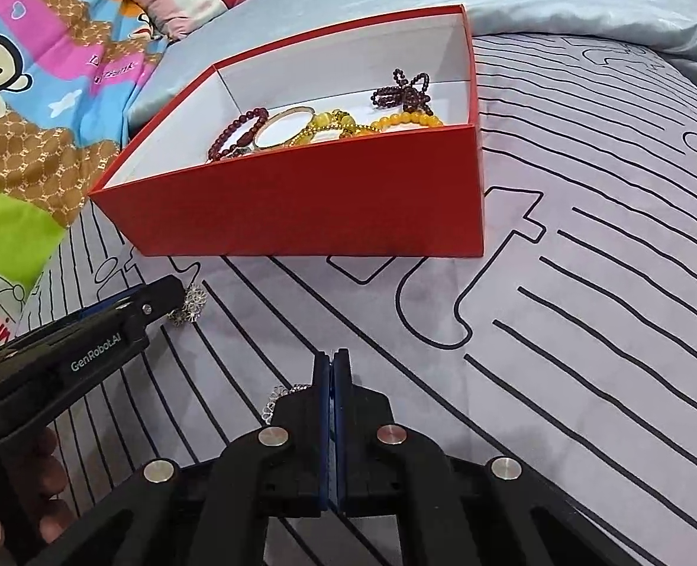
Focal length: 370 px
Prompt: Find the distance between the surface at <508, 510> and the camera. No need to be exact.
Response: approx. 2 inches

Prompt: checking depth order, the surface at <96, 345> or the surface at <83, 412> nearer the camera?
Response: the surface at <96, 345>

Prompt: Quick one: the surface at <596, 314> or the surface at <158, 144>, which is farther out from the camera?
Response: the surface at <158, 144>

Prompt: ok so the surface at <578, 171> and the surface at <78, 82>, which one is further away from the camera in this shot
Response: the surface at <78, 82>

